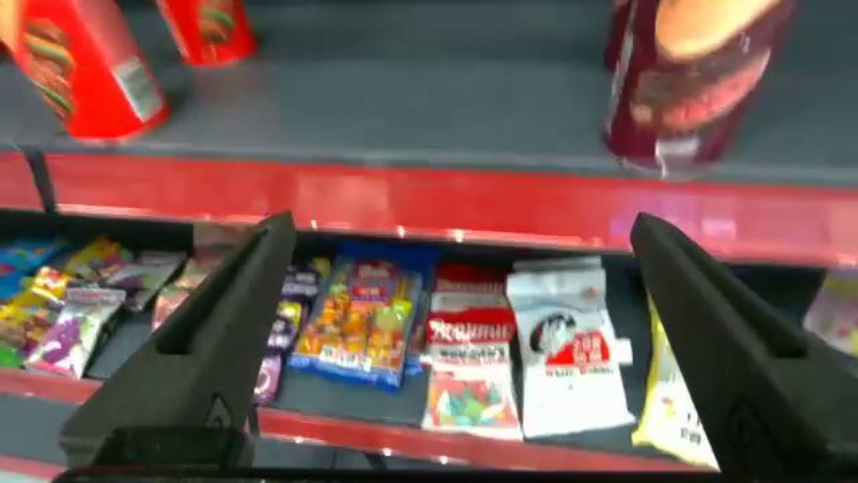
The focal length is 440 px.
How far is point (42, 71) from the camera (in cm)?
26.4
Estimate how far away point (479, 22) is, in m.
0.430
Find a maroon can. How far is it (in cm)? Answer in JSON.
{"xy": [684, 81], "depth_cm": 20.4}
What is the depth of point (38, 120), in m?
0.339
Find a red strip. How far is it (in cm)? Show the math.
Pixel: (444, 200)
Endpoints: (449, 239), (453, 170)
Size in pixels = √((453 − 449)² + (239 − 170)²) = 69 px
Real size ≈ 4.0 cm
Distance from the camera = focal length × real size / size in pixels = 440 × 4.0 / 69 = 25.5 cm
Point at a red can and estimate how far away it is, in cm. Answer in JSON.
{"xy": [81, 67], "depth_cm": 26.3}
